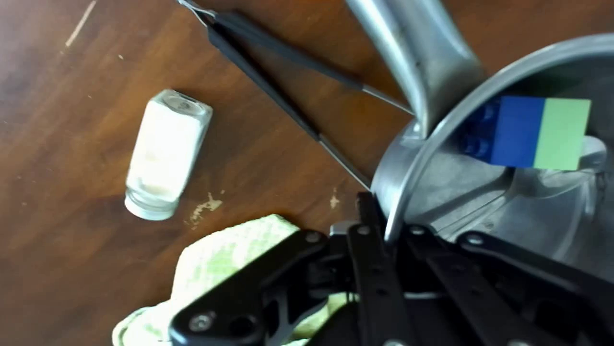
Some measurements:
The crumpled yellow-green cloth located at (220, 265) is how far from the camera?
[a] 22.4 centimetres
[b] 88.1 centimetres
[c] 55.8 centimetres
[d] 35.4 centimetres
d
Is it the case that pixel (347, 123) is closer to the camera than pixel (313, 263)?
[a] Yes
[b] No
b
Which is more close to camera, pixel (313, 275) or pixel (65, 260)?
[a] pixel (65, 260)
[b] pixel (313, 275)
b
Guess how far pixel (86, 55) is from the lens.
[a] 104.4 centimetres
[b] 28.0 centimetres
[c] 14.5 centimetres
[d] 54.1 centimetres
b
How far into the scene is pixel (472, 22), counting from the camera?
[a] 27.2 centimetres
[b] 16.9 centimetres
a
How far away from the viewer does pixel (283, 43) sit?
[a] 12.7 centimetres
[b] 5.8 centimetres
[c] 27.6 centimetres
[d] 2.7 centimetres
c
Based on this photo, what's the distance between pixel (472, 22) and the crumpled yellow-green cloth located at (220, 265)?
[a] 57.5 centimetres
[b] 31.0 centimetres
b
